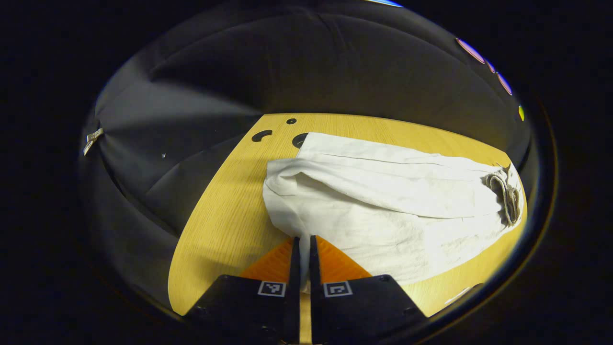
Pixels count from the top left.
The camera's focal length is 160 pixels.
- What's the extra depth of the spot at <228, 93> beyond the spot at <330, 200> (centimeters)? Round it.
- Estimated 11 cm.
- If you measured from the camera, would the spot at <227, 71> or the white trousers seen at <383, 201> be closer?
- Closer: the white trousers seen at <383, 201>
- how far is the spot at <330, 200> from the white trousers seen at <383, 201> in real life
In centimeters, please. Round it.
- That's roughly 6 cm.
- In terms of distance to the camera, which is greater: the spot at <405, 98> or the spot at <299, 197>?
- The spot at <405, 98>, I'd say.
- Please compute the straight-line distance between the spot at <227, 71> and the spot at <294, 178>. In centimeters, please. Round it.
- Just about 29 cm.
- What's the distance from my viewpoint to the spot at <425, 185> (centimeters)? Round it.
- The camera is 16 cm from the spot at <425, 185>.
